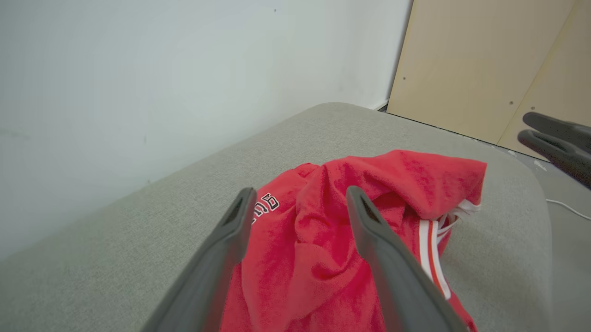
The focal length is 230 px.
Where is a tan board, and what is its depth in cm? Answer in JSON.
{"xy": [479, 42], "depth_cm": 94.8}
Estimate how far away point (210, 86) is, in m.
0.52
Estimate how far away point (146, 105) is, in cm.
43.2
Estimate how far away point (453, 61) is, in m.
1.04
